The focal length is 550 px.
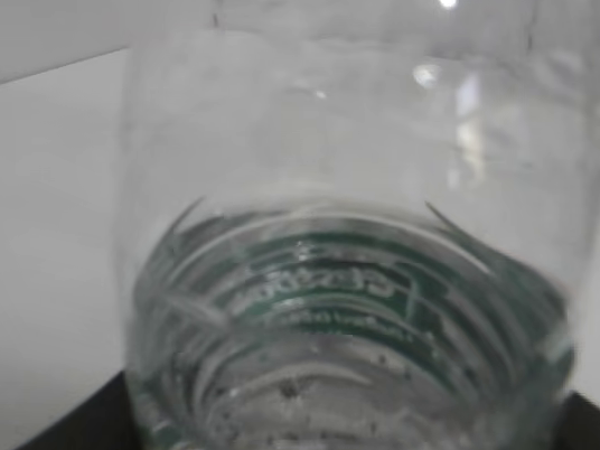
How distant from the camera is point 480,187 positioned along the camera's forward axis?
338 mm

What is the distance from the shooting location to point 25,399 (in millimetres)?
177

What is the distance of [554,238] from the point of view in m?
0.296

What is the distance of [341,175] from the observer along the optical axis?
0.331 m

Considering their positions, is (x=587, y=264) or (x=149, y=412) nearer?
(x=149, y=412)

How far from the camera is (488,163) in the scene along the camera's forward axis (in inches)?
14.45

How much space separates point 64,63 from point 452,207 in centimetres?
37.5

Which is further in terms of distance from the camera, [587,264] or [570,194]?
[570,194]

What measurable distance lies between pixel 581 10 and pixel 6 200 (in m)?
0.560

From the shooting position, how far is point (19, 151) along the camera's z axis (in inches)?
12.70

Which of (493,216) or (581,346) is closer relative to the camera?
(581,346)

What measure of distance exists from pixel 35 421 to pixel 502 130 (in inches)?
14.25

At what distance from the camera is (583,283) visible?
25.7 centimetres

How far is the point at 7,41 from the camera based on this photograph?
0.439 meters

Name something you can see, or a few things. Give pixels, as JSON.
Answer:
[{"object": "bottle", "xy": [362, 278]}]

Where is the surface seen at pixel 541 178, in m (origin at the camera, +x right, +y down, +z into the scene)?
(0.157, -0.030, 0.355)

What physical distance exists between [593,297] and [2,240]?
0.257 m

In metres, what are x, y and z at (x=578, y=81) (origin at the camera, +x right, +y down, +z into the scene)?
(0.271, -0.140, 0.525)
